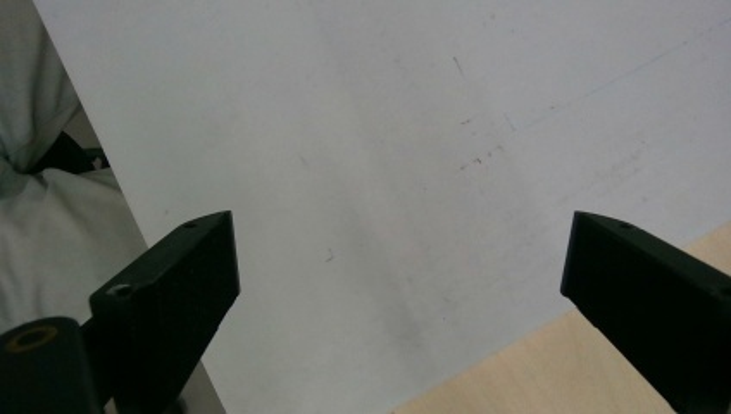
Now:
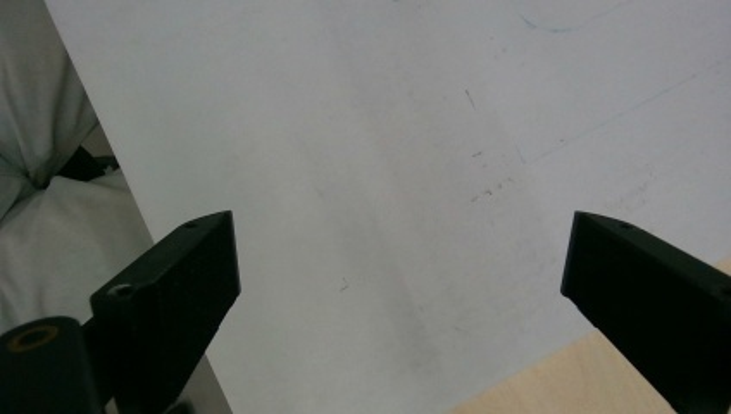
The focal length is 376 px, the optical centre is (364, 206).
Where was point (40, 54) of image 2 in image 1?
[16, 30]
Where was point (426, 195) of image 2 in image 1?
[414, 164]
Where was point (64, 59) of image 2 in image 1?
[41, 35]
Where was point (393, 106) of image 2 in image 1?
[379, 72]
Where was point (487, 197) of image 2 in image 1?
[476, 166]
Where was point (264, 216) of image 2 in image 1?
[246, 186]
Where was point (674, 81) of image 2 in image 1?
[667, 48]
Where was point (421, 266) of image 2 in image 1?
[409, 236]
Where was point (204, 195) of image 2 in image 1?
[183, 165]
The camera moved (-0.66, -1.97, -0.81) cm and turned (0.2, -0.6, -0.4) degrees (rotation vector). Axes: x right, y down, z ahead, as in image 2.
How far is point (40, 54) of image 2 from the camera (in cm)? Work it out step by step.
Match in image 1: (16, 30)
Lens distortion: small
With the camera's turn undone = (16, 30) rotated by (-0.2, 0.6, 0.4) degrees = (25, 31)
Shift in y = 31 - 54 = -23 px
Pixels from centre = 31 - 206 = -175 px
Depth = (focal length · move down - pixels from centre · move ahead) / shift = (376 · (-1.97) - (-175) · (-0.81)) / (-23) = (-740.72 - 141.75) / (-23) = -882.47 / (-23) = 38.4 cm
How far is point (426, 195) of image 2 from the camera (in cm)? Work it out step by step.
Match in image 1: (414, 164)
Lens distortion: small
With the camera's turn undone = (414, 164) rotated by (-0.2, 0.6, 0.4) degrees = (418, 166)
Shift in y = 166 - 195 = -29 px
Pixels from centre = 166 - 206 = -40 px
Depth = (focal length · move down - pixels from centre · move ahead) / shift = (376 · (-1.97) - (-40) · (-0.81)) / (-29) = (-740.72 - 32.4) / (-29) = -773.12 / (-29) = 26.7 cm
